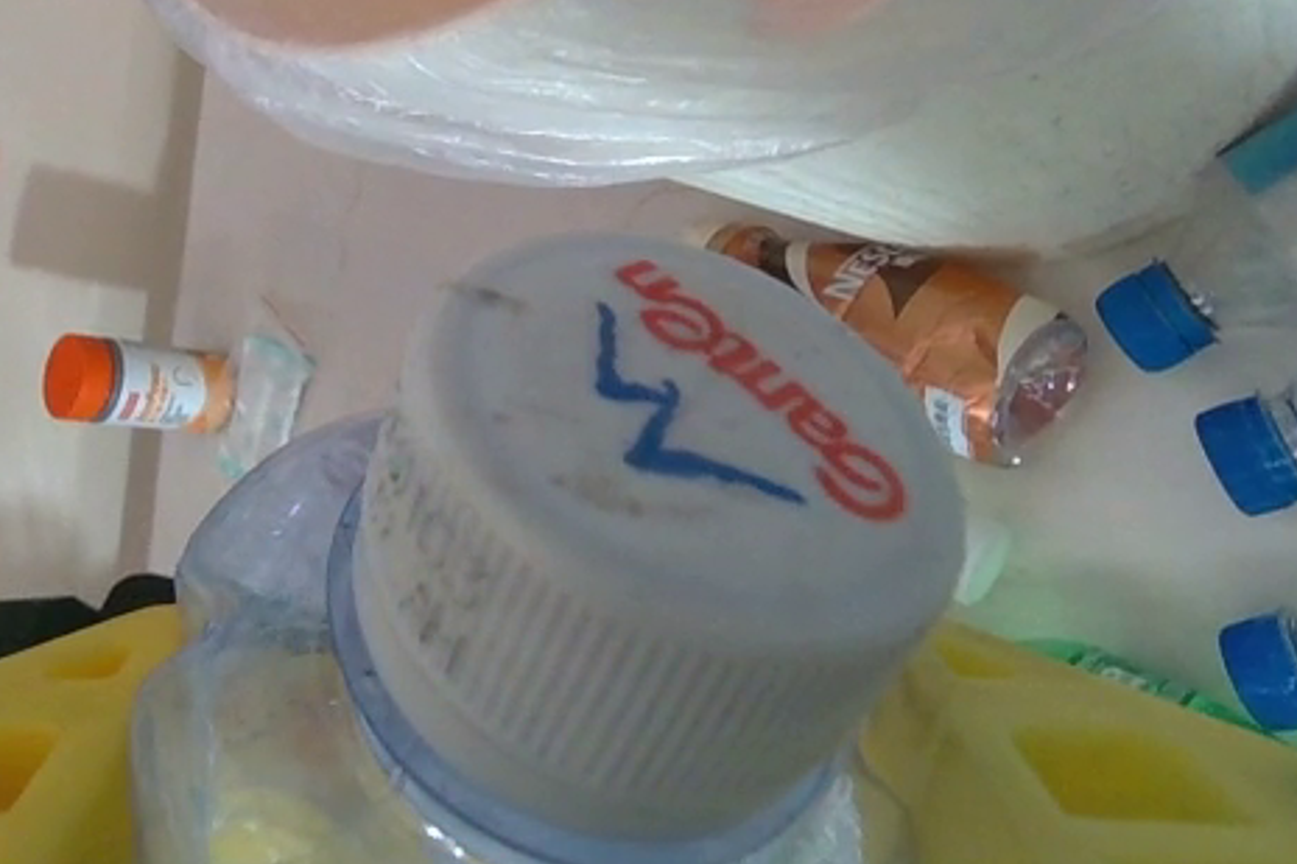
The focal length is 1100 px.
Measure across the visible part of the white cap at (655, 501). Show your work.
Physical size ≈ 4.1 cm
Endpoints: (459, 772), (804, 297)
Apparent size = √((804 - 459)² + (772 - 297)²) = 587 px
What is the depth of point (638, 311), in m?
0.08
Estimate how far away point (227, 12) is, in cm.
23.5
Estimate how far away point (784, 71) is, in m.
0.19
